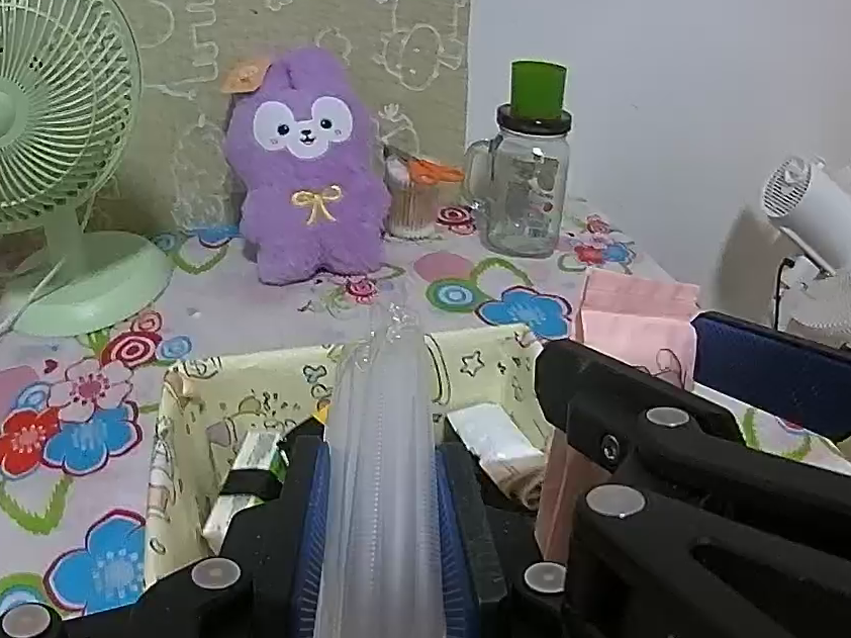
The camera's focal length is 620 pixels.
Against the green desk fan as a reference, what is the depth of the purple plush bunny relative to the camera? Answer farther or closer. farther
If the green desk fan were picked up and set down at the purple plush bunny, which way would it have moved across the image: left or right? right
is the green desk fan farther from the camera than the green lid or closer? one word please closer
